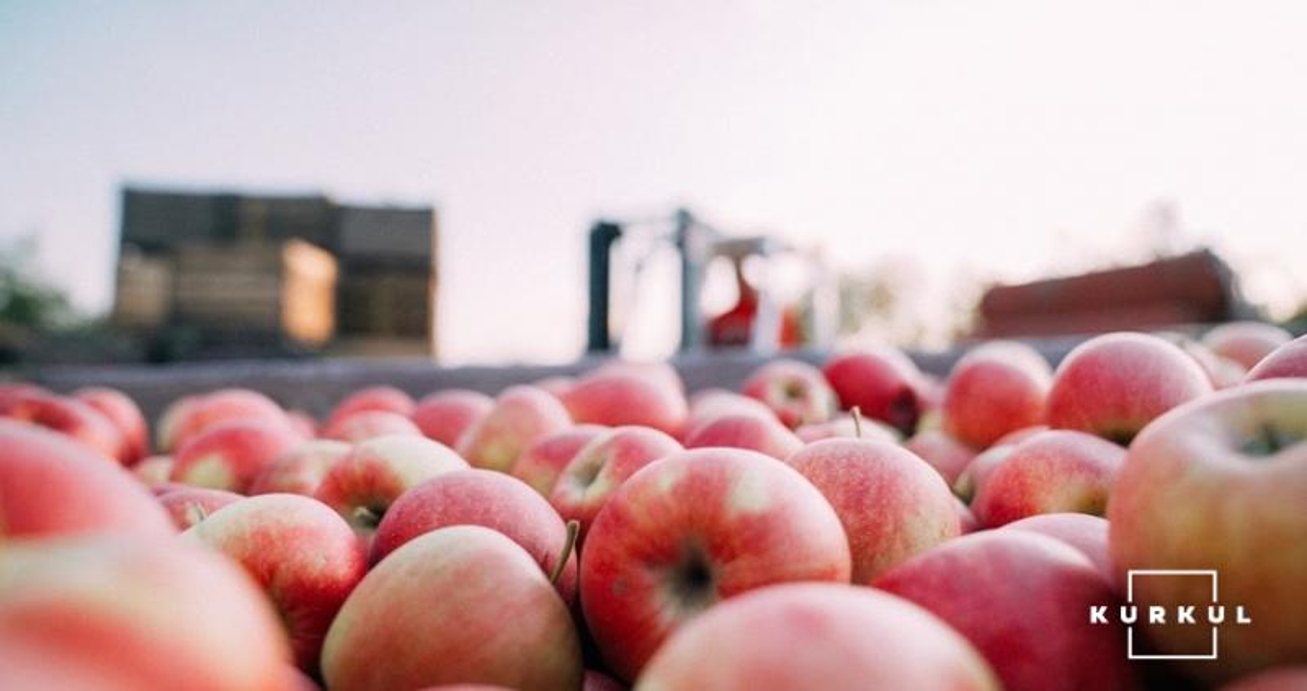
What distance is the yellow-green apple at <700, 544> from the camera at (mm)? 286 millimeters
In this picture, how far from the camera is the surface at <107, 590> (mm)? 176 millimeters
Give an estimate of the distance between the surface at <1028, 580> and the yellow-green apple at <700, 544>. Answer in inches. 3.3 inches
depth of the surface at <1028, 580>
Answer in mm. 250 millimeters
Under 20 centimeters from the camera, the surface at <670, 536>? no
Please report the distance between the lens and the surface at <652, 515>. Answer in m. 0.290 meters
